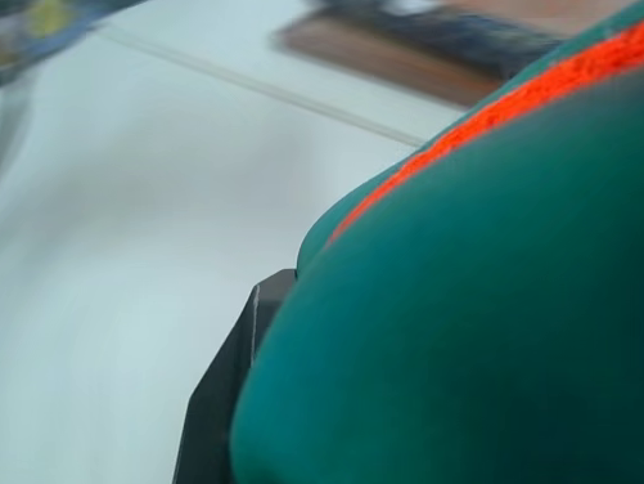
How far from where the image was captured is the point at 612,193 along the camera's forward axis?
0.191 ft

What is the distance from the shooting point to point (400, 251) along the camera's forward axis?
6.7 centimetres

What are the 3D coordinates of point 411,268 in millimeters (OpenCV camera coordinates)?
(11, 3, 66)

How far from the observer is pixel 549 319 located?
2.34 inches

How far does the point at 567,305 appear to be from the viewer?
0.059 m

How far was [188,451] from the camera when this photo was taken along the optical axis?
6.4cm

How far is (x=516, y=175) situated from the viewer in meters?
0.063

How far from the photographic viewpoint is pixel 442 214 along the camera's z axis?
0.066 metres

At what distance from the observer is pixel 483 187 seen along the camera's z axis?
0.212ft

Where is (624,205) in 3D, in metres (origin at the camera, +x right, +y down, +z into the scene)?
(0.033, -0.004, 0.058)

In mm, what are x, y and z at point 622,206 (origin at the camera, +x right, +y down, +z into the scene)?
(33, -4, 58)

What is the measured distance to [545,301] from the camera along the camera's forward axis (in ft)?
0.195
